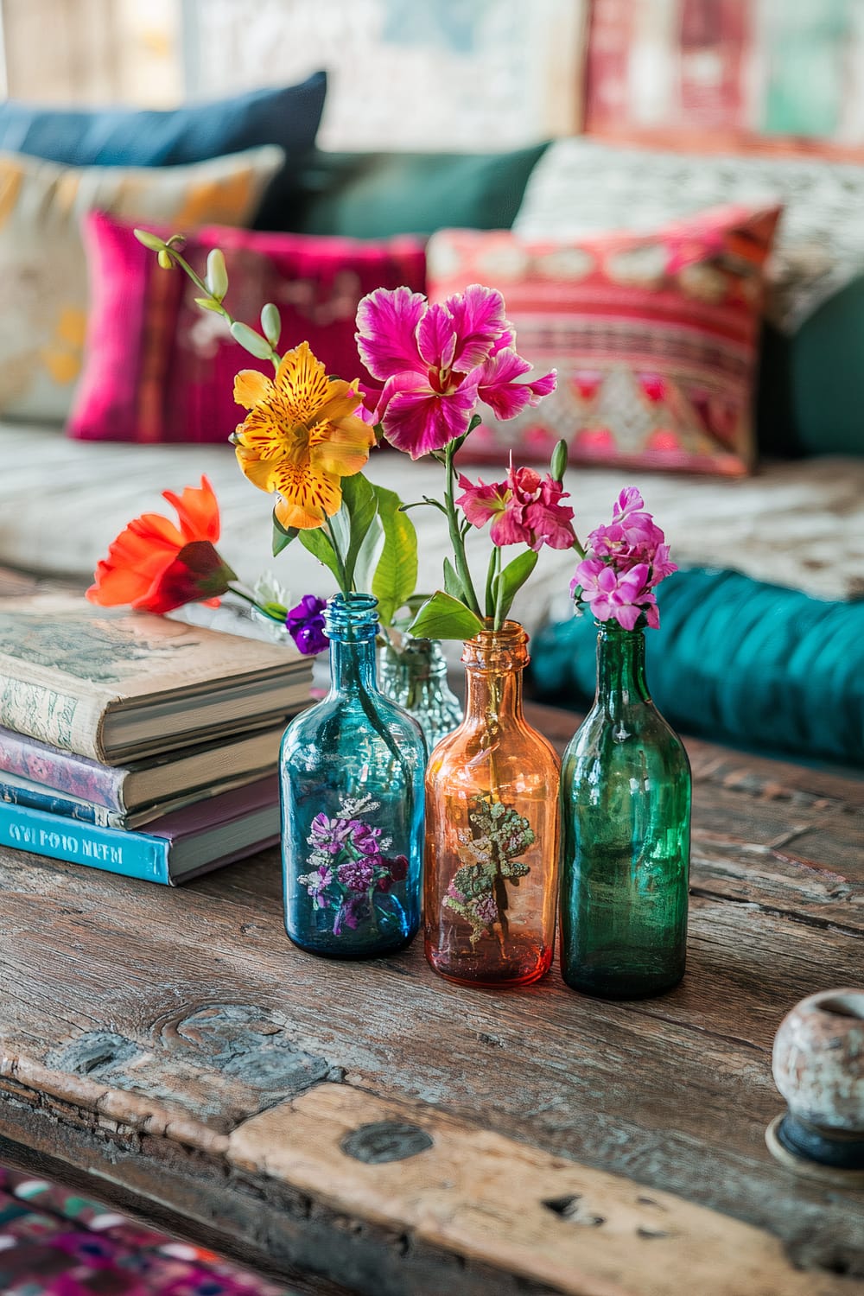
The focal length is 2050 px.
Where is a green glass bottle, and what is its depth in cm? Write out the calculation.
Location: (623, 836)
Edge pixels: (623, 629), (623, 997)
Size in pixels = 997 - 629 = 368 px
True size ≈ 19.3 cm
Distance = focal length * true size / size in pixels = 2050 * 19.3 / 368 = 107.5 cm
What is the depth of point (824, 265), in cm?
237.5
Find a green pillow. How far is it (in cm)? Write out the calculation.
Location: (407, 192)
Edge pixels: (257, 223), (526, 181)
Size in pixels = sqrt((526 - 257)^2 + (223 - 181)^2) = 272 px
True size ≈ 36.2 cm
Distance = focal length * true size / size in pixels = 2050 * 36.2 / 272 = 272.8 cm
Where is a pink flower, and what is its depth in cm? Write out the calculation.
Location: (441, 365)
Edge pixels: (358, 339), (547, 393)
Size in pixels = sqrt((547 - 358)^2 + (393 - 339)^2) = 197 px
True size ≈ 10.0 cm
Distance = focal length * true size / size in pixels = 2050 * 10.0 / 197 = 104.1 cm
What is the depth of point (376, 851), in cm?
114.1
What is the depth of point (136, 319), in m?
2.482
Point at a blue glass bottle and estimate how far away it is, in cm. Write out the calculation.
Location: (352, 803)
Edge pixels: (350, 956), (355, 594)
Size in pixels = sqrt((355 - 350)^2 + (956 - 594)^2) = 362 px
True size ≈ 20.2 cm
Distance = focal length * true size / size in pixels = 2050 * 20.2 / 362 = 114.4 cm
